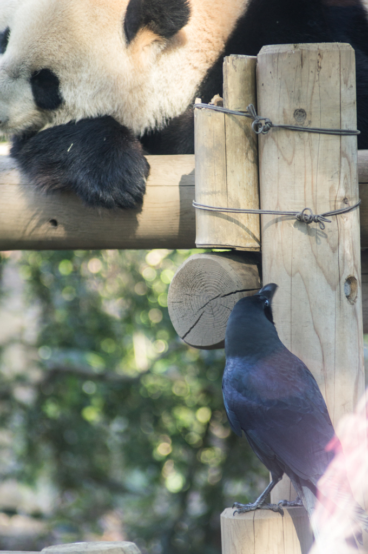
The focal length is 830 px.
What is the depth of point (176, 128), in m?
1.842
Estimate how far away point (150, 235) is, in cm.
167.3
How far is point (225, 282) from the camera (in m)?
1.402
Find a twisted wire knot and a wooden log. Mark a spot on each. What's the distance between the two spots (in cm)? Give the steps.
Twisted wire knot: pixel (312, 217), depth ≈ 128.8 cm
Wooden log: pixel (320, 189), depth ≈ 130.1 cm
Gap across the image ≈ 4.8 cm
Depth gap = 130.1 − 128.8 = 1.3 cm
Straight-line distance = √(gap across the image² + depth gap²) = √(4.8² + 1.3²) = 5.0 cm
